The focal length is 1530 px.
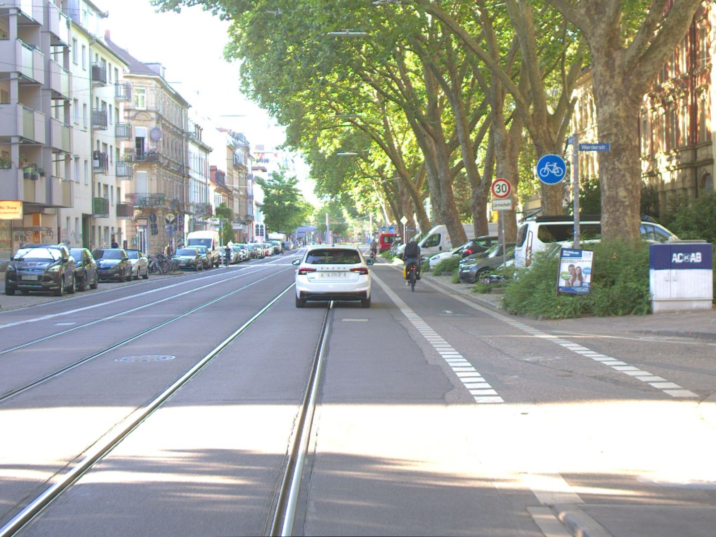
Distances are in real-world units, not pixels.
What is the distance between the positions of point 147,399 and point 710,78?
2376 inches

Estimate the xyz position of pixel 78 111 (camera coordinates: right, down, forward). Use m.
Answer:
(-14.51, -8.10, 79.33)

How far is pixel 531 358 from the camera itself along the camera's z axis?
19616 millimetres

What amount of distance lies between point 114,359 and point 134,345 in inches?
105

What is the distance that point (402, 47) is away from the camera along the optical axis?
64.1 meters

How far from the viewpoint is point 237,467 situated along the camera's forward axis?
33.8 ft

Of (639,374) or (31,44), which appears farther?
(31,44)

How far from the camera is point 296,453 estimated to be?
11.1m

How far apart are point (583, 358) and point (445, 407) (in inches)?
220

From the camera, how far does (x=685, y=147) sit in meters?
76.0

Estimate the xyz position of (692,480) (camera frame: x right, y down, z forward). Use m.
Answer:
(2.19, 1.38, 10.06)

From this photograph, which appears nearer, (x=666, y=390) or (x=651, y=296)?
(x=666, y=390)

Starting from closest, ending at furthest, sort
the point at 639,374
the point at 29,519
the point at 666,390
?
the point at 29,519, the point at 666,390, the point at 639,374

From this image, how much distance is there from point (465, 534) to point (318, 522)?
80 cm

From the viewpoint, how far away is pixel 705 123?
71960 millimetres

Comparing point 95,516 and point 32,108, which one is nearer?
point 95,516

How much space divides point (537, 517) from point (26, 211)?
61.0m

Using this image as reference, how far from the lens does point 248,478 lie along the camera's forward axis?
9.80 metres

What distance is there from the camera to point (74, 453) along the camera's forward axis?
11.0 metres

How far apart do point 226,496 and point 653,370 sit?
9.36 metres

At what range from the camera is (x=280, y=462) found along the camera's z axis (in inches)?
416

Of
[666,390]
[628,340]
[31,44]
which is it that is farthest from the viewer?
[31,44]

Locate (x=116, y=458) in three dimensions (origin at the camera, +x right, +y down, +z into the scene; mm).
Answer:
(-1714, 1338, 10869)
